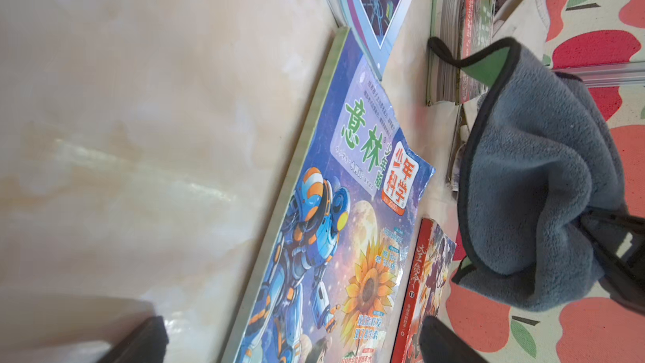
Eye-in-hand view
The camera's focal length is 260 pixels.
Operator: the 3d offset from hand to the grey cloth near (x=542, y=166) in hand frame
(A) 197 millimetres to the left, 2 millimetres up, 126 millimetres forward
(B) 197 millimetres to the right, 2 millimetres up, 126 millimetres forward
Robot: B
Operator: How far ahead of the fingertips, in the direction they point, is the sunflower near (x=372, y=283)?
(A) 101 millimetres
(B) 349 millimetres
(C) 188 millimetres
Robot: A
Operator: which way to nudge the arm for the book near (x=435, y=247), left or right
(A) left
(B) right
Robot: B
Operator: How far to the left or right of where the gripper is pointing is the sunflower near (x=372, y=283)?
(A) 68 millimetres to the left
(B) 68 millimetres to the right
Robot: B
